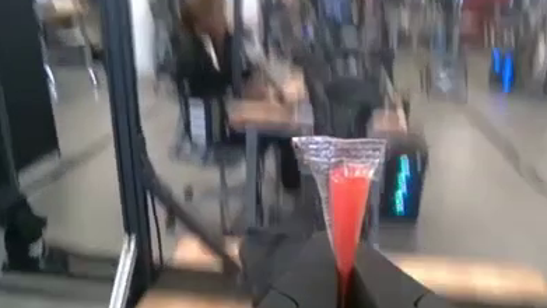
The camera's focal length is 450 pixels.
Q1. Which of pixel (x=393, y=178) or pixel (x=459, y=65) is the shorter distance from the camera?
A1. pixel (x=393, y=178)

Q2. Which of pixel (x=235, y=242) or pixel (x=102, y=10) is the shorter distance from the camera?
A2. pixel (x=102, y=10)

Q3. Which of pixel (x=204, y=272) or pixel (x=298, y=282) is the shorter distance from the camera?
A3. pixel (x=298, y=282)

